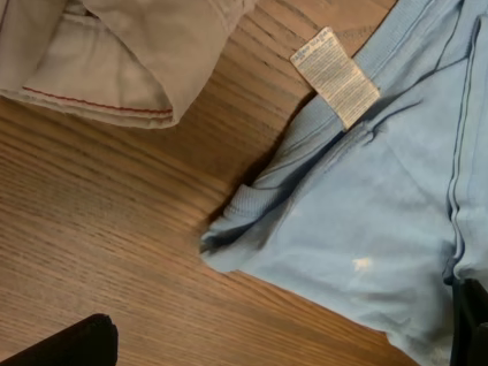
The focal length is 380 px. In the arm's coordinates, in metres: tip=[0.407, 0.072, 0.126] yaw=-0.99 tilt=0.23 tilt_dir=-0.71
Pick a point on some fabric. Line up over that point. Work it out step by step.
Fabric: pixel (487, 183)
Going straight down, the gripper lands at: (245, 175)
Error right in the image ≈ 0.157 m
Error up in the image ≈ -0.012 m
Image right, in the arm's axes = (cos(yaw), sin(yaw)) = (cos(-0.99), sin(-0.99)) = (0.549, -0.836)
Image up, in the arm's axes = (-sin(yaw), cos(yaw)) = (0.836, 0.549)
Move = error right * image right + error up * image up = 0.157 * (0.549, -0.836) + (-0.012) * (0.836, 0.549) = (0.076, -0.138) m
Goal = tip + move = (0.407, 0.072) + (0.076, -0.138) = (0.483, -0.066) m
Length of the move = sqrt(0.076^2 + (-0.138)^2) = 0.158 m
Lined up before moving (within 0.02 m)? 0.158 >= 0.02, so no
